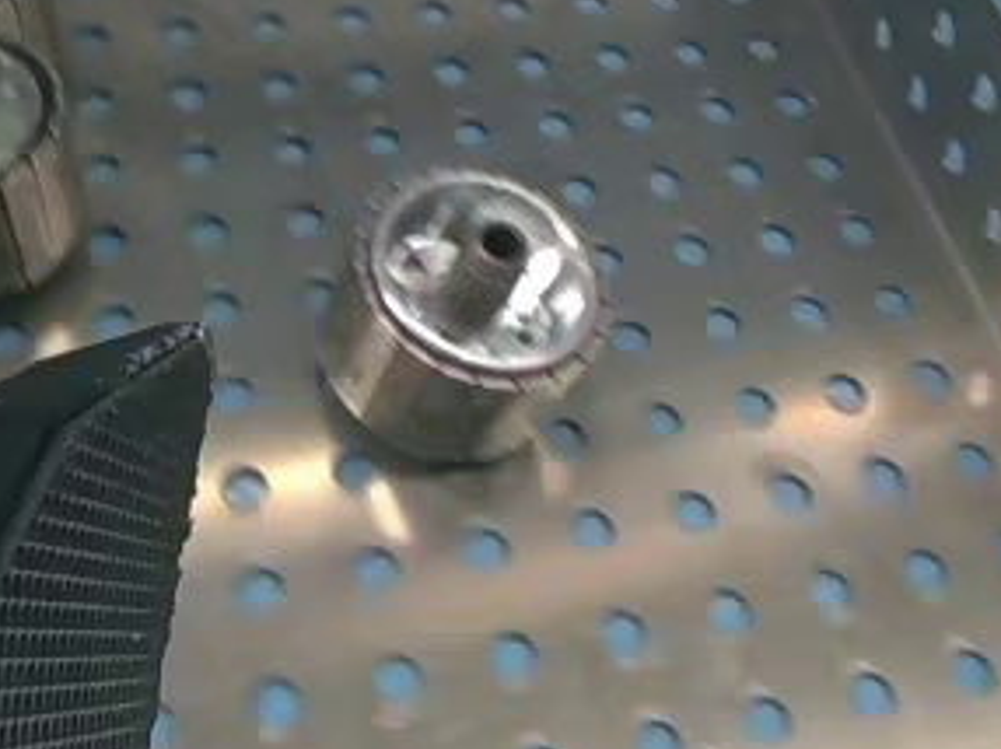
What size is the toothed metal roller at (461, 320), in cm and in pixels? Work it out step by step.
Real size ≈ 4.9 cm
Edge pixels: (397, 449), (527, 189)
Apparent size = sqrt((527 - 397)^2 + (449 - 189)^2) = 291 px
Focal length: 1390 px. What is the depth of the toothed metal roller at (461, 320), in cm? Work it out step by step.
Distance = focal length * real size / apparent size = 1390 * 4.9 / 291 = 23.4 cm
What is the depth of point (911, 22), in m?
0.298
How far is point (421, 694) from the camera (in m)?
0.211
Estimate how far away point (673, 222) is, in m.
0.282
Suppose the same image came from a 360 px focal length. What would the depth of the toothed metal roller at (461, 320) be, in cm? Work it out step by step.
Distance = focal length * real size / apparent size = 360 * 4.9 / 291 = 6.1 cm
